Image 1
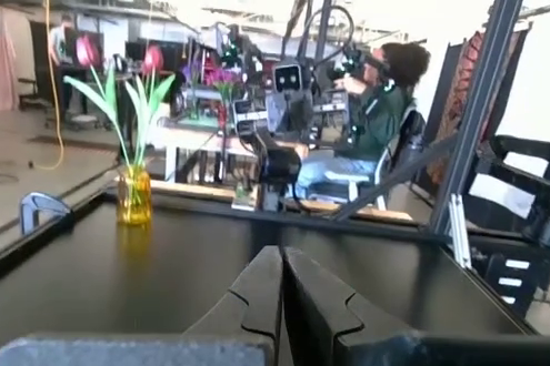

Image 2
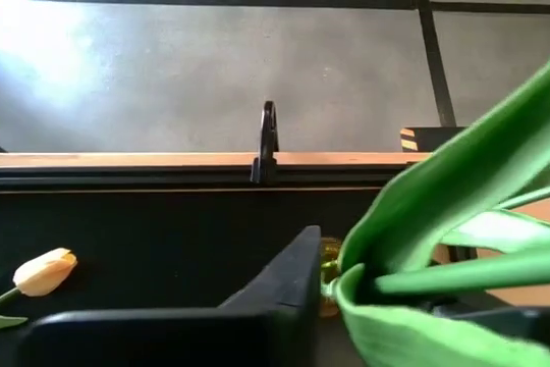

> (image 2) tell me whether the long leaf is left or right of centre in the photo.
Right.
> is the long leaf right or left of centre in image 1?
Left.
